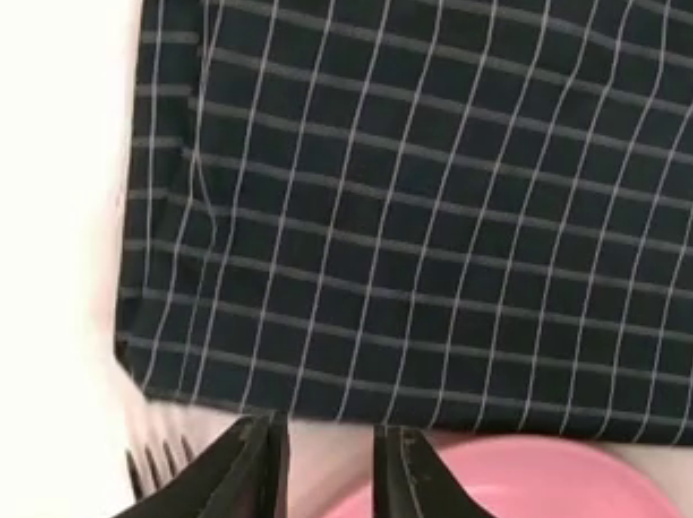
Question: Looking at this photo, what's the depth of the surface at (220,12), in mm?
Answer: 287

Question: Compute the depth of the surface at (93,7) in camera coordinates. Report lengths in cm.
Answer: 28

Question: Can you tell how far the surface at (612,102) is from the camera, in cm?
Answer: 32

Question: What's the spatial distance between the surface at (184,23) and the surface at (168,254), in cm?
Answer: 7

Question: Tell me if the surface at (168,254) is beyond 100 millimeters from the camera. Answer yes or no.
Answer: yes

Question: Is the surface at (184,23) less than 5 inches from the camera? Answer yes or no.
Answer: no

